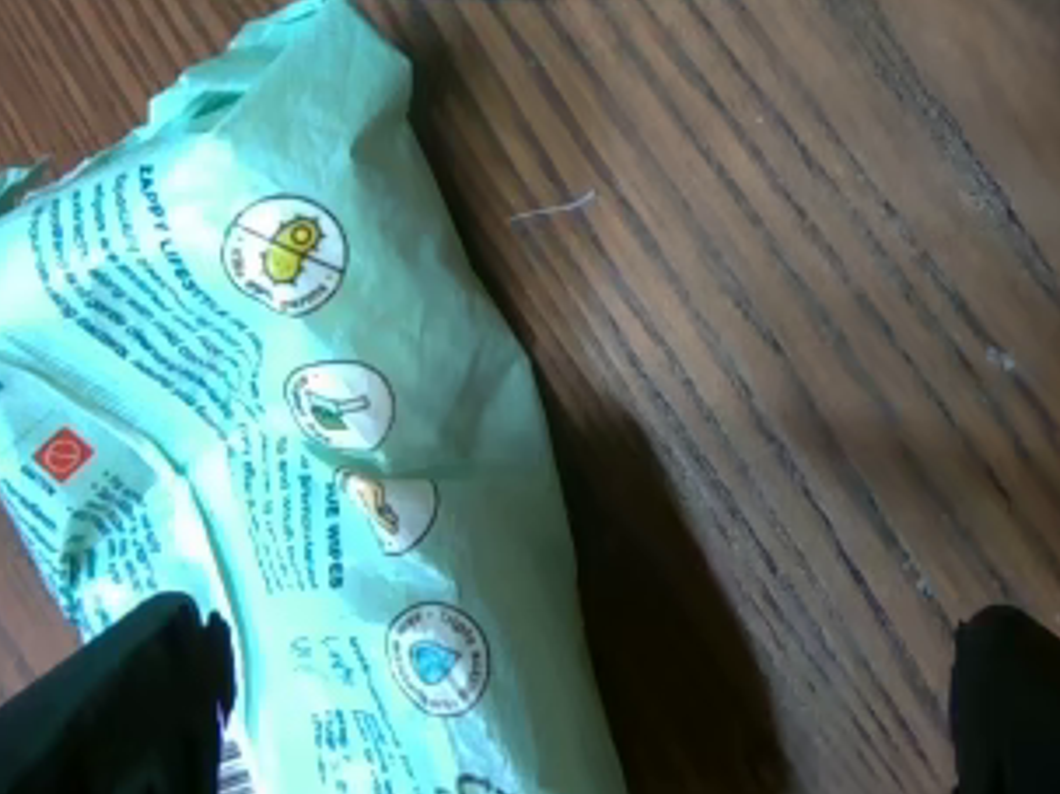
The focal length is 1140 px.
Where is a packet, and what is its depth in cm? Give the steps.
Position in the image: (278, 491)
Endpoints: (75, 622), (541, 404)
Size in pixels = √((541 − 75)² + (622 − 404)²) = 514 px
Real size ≈ 6.7 cm
Depth = focal length × real size ÷ size in pixels = 1140 × 6.7 ÷ 514 = 14.9 cm
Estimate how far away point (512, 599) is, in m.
0.128
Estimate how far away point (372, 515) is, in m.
0.127
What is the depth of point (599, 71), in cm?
13.6
